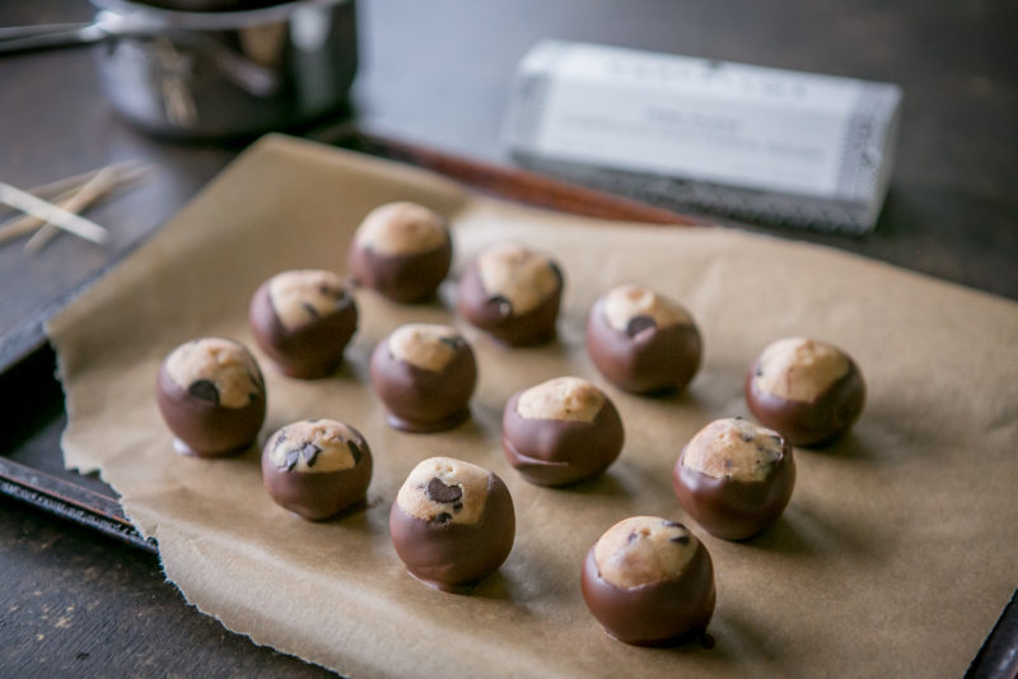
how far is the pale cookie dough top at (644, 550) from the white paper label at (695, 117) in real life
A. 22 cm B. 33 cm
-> A.
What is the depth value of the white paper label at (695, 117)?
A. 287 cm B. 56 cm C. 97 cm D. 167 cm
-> B.
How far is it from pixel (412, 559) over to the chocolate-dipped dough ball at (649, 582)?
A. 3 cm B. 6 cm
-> B.
